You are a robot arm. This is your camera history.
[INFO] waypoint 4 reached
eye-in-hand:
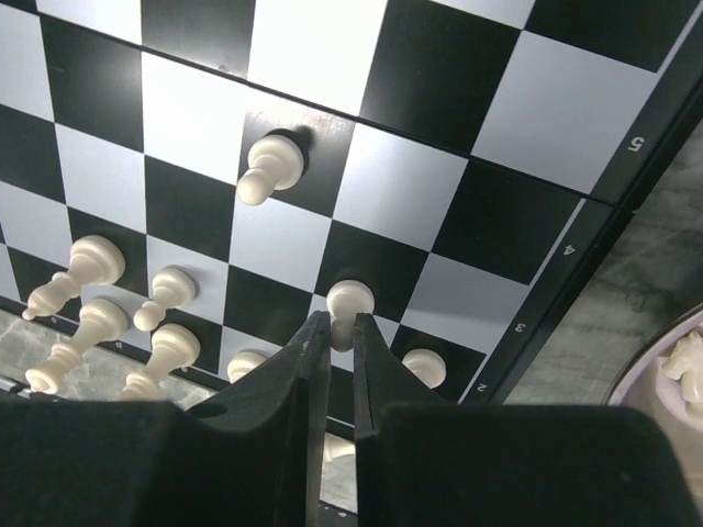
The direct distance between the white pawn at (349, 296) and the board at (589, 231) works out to 74 mm.
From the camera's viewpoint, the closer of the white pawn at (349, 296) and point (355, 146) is point (355, 146).
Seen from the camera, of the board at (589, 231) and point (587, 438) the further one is the board at (589, 231).
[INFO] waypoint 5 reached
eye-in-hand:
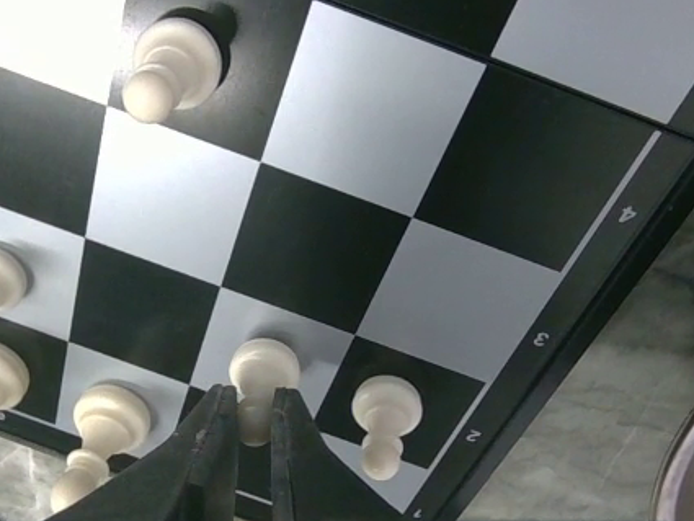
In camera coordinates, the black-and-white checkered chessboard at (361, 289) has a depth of 152 mm.
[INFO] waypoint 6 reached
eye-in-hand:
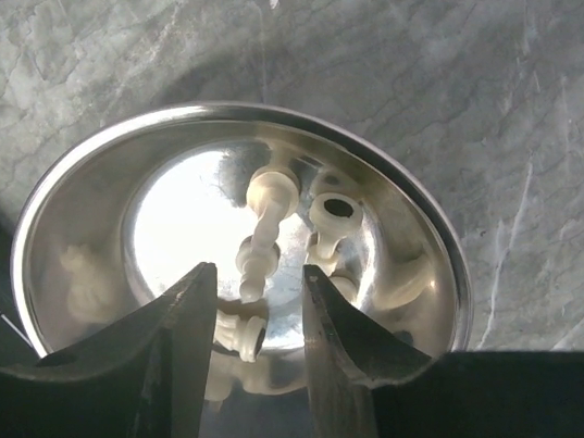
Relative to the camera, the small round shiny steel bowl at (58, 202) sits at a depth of 132 mm.
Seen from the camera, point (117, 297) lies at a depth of 178 mm.
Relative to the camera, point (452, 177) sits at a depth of 161 mm.
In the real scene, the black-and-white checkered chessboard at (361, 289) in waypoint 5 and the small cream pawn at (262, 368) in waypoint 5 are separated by 29 mm, point to point.
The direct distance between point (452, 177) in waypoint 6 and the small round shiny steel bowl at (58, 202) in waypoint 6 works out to 125 mm.
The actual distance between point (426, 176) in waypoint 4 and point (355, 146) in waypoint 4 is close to 21 mm.
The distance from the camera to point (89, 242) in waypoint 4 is 173 mm.
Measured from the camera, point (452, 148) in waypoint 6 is 156 mm away.
